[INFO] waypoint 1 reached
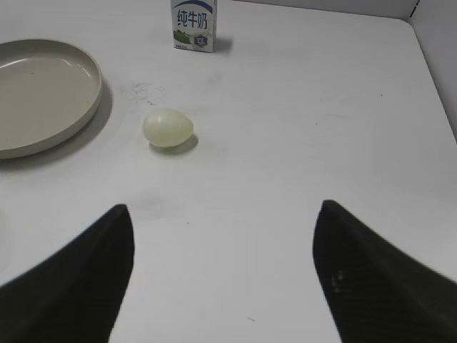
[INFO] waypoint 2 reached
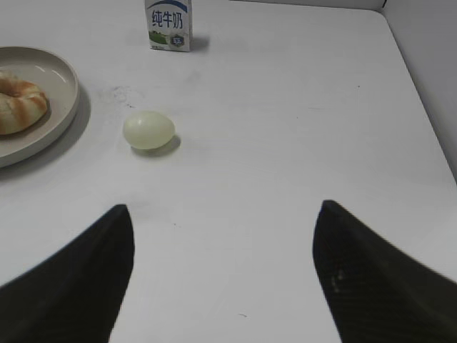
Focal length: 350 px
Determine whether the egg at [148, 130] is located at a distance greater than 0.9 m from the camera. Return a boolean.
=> false
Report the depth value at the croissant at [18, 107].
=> approximately 0.398 m
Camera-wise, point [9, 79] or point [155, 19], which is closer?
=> point [9, 79]
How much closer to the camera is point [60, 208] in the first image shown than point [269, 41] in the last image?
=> 0.197 m
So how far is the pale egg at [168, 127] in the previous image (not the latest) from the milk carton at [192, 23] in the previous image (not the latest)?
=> approximately 0.219 m
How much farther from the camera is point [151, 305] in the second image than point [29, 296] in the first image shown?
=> 0.239 m
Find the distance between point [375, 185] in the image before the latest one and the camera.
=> approximately 0.393 m
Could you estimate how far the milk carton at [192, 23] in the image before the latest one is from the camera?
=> approximately 0.518 m
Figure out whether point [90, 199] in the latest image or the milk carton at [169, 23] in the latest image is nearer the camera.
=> point [90, 199] in the latest image
